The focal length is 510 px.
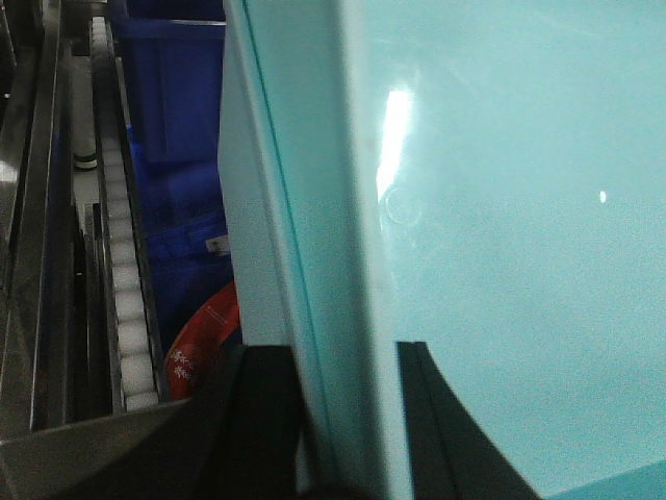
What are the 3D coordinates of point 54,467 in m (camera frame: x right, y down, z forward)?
(-0.163, 0.147, 0.317)

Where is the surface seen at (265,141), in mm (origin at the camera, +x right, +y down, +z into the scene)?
(-12, -19, 115)

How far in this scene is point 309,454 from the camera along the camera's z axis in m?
0.099

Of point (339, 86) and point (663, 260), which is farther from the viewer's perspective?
point (663, 260)

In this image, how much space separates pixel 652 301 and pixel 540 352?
63 mm

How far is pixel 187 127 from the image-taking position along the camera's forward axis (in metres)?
0.672

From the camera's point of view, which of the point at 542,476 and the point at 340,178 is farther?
the point at 542,476

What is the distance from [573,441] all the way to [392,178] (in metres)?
0.132

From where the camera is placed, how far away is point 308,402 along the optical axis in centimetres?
9.6

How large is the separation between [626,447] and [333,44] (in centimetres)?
22.4

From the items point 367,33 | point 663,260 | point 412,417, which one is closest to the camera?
point 412,417

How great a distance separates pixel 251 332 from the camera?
0.633ft

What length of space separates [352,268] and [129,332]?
16.21 inches

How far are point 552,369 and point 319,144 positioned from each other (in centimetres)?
16.7

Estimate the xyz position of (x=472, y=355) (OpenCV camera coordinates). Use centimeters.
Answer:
(5.8, 4.9, 19.8)

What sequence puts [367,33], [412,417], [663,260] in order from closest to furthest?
1. [412,417]
2. [367,33]
3. [663,260]

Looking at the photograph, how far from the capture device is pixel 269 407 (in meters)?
0.088

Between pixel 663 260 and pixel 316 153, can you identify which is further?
pixel 663 260

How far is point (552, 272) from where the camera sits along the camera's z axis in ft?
0.709

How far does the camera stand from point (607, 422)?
0.215 meters

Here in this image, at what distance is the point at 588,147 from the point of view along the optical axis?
0.741 feet

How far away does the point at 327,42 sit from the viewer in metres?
0.084

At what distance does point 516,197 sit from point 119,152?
0.499 metres
